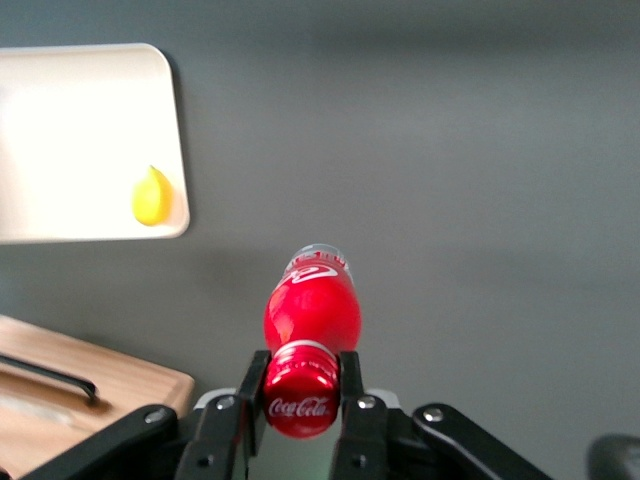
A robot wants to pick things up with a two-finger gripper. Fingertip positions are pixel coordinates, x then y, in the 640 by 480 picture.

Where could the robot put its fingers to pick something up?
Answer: [[130, 187], [182, 207]]

